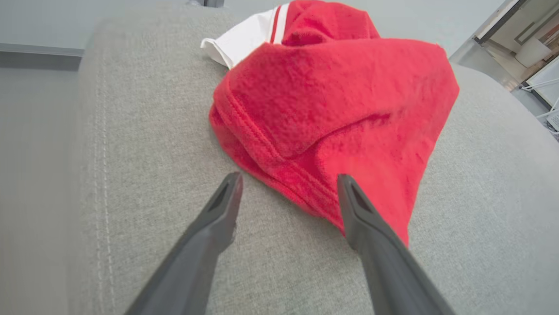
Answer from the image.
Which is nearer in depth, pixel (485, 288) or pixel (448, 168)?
Pixel (485, 288) is nearer the lens.
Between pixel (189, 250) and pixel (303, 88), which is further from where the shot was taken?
It's pixel (303, 88).
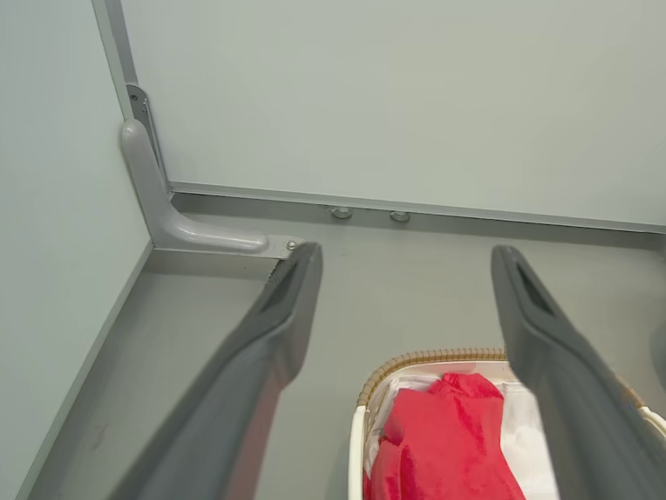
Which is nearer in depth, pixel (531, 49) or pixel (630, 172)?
Pixel (531, 49) is nearer the lens.
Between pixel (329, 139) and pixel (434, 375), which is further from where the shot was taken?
It's pixel (329, 139).
